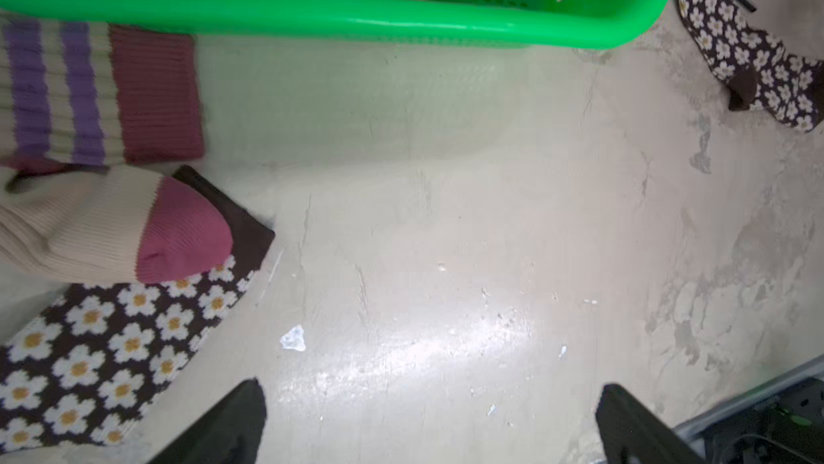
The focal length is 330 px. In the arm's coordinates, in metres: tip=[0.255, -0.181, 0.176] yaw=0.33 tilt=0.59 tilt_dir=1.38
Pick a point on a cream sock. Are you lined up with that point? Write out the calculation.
Cream sock: at (81, 226)
Where the gripper would land: (373, 294)
Gap right in the picture ≈ -0.153 m
Gap up in the picture ≈ 0.046 m
Picture right, in the arm's axes = (cos(yaw), sin(yaw)) = (cos(0.33), sin(0.33)) = (0.946, 0.324)
Picture up, in the arm's axes = (-sin(yaw), cos(yaw)) = (-0.324, 0.946)
Move = gap right · picture right + gap up · picture up = -0.153 · (0.946, 0.324) + 0.046 · (-0.324, 0.946) = (-0.160, -0.006) m
Goal = tip + move = (0.255, -0.181) + (-0.160, -0.006) = (0.095, -0.187) m
Length of the move = √((-0.160)² + (-0.006)²) = 0.160 m
Lined up (within 0.02 m)? 0.160 ≥ 0.02, so no
